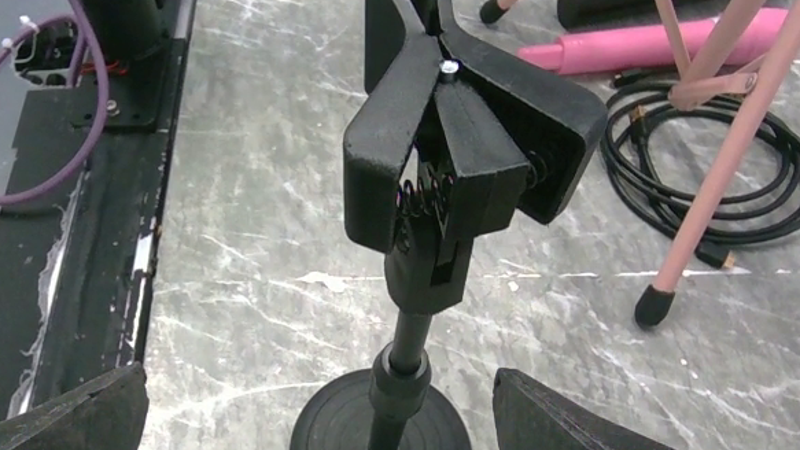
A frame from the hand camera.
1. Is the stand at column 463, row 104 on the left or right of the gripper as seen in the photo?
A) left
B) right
B
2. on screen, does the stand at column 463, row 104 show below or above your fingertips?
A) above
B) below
A
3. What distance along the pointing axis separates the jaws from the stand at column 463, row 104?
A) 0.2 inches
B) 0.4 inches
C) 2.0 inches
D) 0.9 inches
D
